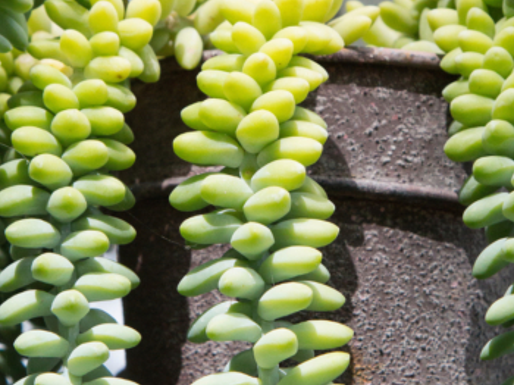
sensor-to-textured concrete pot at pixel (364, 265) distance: 38cm
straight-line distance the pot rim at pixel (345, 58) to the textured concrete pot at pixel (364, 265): 6cm
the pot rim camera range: 38cm
